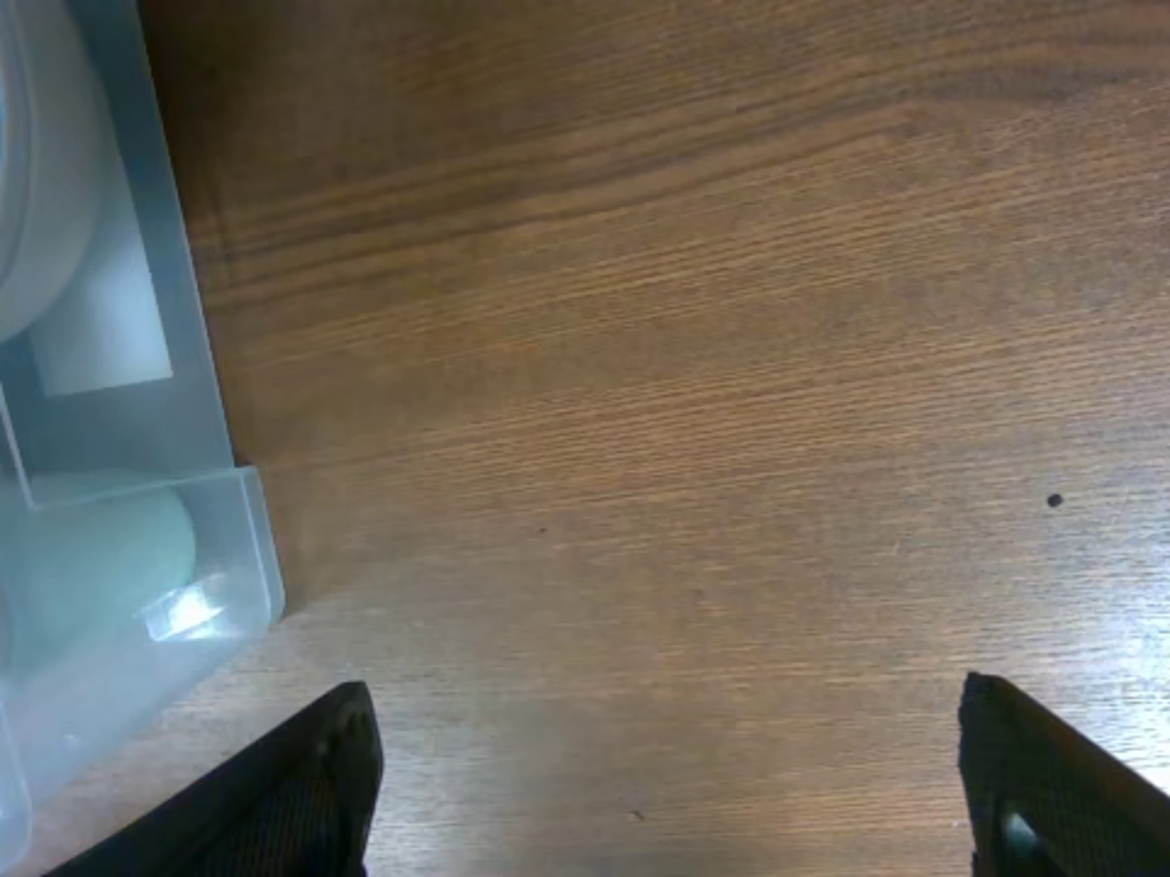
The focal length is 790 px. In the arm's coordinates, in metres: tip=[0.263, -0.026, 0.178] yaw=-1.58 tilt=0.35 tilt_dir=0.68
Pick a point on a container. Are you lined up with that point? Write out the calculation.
Container: at (42, 135)
Where the gripper would land: (776, 451)
Error right in the picture ≈ -0.238 m
Error up in the picture ≈ 0.105 m
Picture right, in the arm's axes = (cos(yaw), sin(yaw)) = (cos(-1.58), sin(-1.58)) = (-0.009, -1.000)
Picture up, in the arm's axes = (-sin(yaw), cos(yaw)) = (1.000, -0.009)
Move = error right × picture right + error up × picture up = -0.238 × (-0.009, -1.000) + 0.105 × (1.000, -0.009) = (0.107, 0.237) m
Goal = tip + move = (0.263, -0.026) + (0.107, 0.237) = (0.370, 0.211) m
Length of the move = √(0.107² + 0.237²) = 0.260 m
Lined up (within 0.02 m)? 0.260 ≥ 0.02, so no
